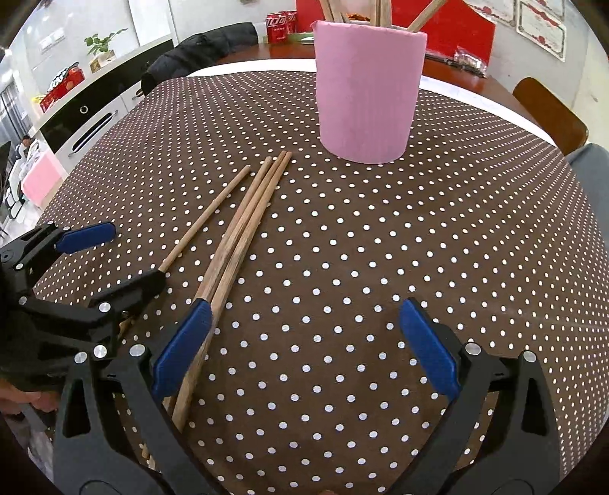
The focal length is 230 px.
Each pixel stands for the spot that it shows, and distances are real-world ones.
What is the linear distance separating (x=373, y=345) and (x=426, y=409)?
4.8 cm

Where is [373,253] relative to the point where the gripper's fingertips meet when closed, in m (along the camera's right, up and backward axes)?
(0.039, 0.026, -0.006)

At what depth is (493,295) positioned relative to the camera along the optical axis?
0.363 feet

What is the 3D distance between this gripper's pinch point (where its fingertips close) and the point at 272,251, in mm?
36

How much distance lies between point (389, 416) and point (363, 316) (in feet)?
0.186

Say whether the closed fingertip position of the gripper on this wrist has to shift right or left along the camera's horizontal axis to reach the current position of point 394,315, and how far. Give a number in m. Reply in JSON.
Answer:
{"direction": "right", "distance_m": 0.046}

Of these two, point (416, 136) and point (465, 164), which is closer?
point (465, 164)

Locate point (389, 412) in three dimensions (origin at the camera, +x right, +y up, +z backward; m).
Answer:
(0.041, -0.086, -0.084)

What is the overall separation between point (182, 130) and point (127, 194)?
108mm

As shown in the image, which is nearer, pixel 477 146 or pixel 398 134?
pixel 398 134

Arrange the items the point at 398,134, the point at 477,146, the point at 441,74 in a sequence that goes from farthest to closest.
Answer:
1. the point at 441,74
2. the point at 477,146
3. the point at 398,134

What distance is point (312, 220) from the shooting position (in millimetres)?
151

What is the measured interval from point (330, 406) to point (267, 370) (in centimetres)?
3.6

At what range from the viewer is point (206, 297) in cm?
12.1

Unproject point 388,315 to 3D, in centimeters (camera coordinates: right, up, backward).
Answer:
(4.4, -4.2, -11.3)

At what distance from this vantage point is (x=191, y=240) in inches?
5.93

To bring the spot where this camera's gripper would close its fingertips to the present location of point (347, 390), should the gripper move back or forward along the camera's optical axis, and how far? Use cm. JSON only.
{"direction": "back", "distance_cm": 3.5}

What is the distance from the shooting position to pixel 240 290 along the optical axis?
0.420 feet

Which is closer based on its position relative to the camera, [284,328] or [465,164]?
[284,328]

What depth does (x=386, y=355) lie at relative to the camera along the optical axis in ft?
0.334

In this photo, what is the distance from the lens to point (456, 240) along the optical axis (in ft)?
0.438

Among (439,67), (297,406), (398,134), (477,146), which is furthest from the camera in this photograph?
(439,67)

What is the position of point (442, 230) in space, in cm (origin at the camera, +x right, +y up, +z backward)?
(9.2, 0.3, -13.9)

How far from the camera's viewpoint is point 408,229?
14.1 centimetres

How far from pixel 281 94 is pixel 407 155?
19.0 cm

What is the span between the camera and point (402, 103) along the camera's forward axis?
14.1cm

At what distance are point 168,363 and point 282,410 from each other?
0.197 ft
